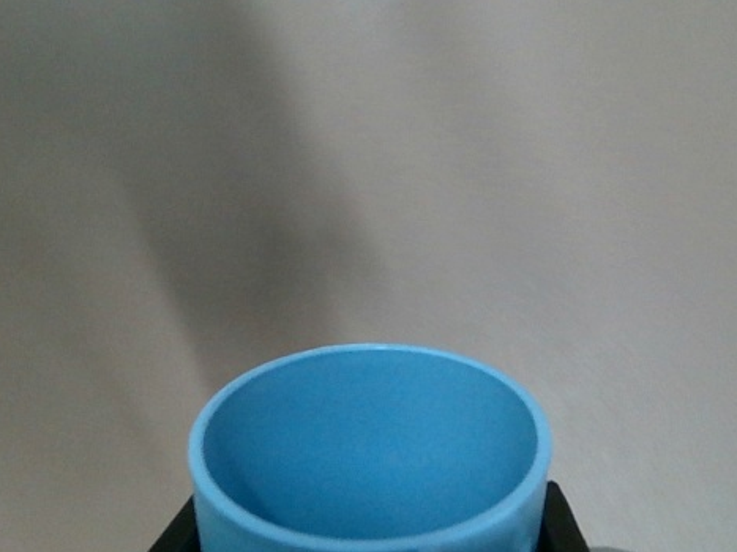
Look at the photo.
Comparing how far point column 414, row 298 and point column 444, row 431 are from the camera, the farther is point column 414, row 298.
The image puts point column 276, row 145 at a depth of 31.5 cm.
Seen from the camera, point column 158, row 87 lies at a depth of 31.7 cm.
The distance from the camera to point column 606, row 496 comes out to 32.4 cm.
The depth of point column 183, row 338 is 32.1 cm.
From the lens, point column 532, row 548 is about 12.4 cm away.
